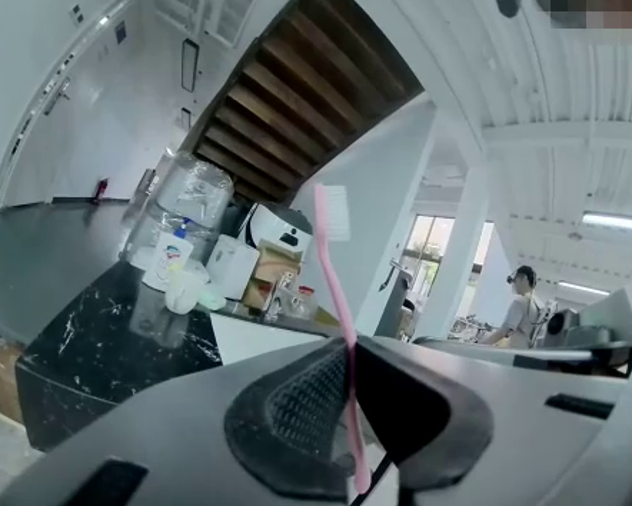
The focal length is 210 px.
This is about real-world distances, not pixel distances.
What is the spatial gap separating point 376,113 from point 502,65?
115.9 cm

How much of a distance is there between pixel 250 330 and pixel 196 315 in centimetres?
15.3

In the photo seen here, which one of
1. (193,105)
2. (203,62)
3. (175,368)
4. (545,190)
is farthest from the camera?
(193,105)

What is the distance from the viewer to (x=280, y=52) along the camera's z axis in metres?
1.331

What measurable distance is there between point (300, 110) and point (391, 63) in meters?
0.896

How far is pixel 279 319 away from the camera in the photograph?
76.9 centimetres

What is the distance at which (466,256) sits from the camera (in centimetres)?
166.1

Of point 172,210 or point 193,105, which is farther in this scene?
point 193,105

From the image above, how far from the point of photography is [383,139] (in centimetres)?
178.3

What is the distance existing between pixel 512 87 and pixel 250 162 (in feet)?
8.630

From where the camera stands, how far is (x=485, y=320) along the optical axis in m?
4.559

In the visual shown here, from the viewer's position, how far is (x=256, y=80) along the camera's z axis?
151.7cm

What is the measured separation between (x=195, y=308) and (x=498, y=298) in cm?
647.4

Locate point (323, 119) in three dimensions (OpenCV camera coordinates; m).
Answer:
(0.044, -1.297, 1.881)

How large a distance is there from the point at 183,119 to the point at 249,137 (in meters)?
3.197

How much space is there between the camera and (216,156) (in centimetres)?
226.8

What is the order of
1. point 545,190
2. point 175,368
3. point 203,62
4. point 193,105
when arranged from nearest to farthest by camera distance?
1. point 175,368
2. point 545,190
3. point 203,62
4. point 193,105

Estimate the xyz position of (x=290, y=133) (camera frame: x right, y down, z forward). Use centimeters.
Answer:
(-28.0, -119.4, 200.4)

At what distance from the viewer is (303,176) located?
243.7 cm

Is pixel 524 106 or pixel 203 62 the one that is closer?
pixel 524 106

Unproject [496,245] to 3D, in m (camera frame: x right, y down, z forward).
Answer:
(4.899, -0.151, 4.647)

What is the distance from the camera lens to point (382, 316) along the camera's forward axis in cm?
183.6

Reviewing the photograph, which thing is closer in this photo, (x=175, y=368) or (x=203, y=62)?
(x=175, y=368)
